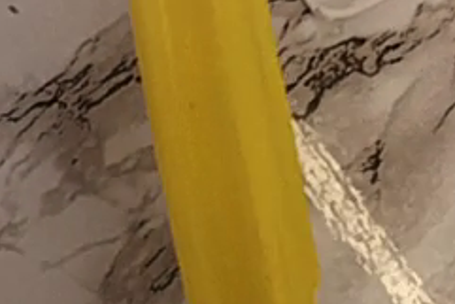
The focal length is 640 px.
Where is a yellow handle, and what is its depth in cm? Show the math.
Location: (199, 4)
Opposite edges: (168, 208), (302, 182)
Size in the image = √((302 - 168)² + (208 - 182)²) = 136 px
True size ≈ 1.7 cm
Distance from the camera = focal length · true size / size in the image = 640 · 1.7 / 136 = 8.0 cm
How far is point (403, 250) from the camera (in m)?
0.120
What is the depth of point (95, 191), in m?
0.117
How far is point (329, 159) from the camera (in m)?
0.120
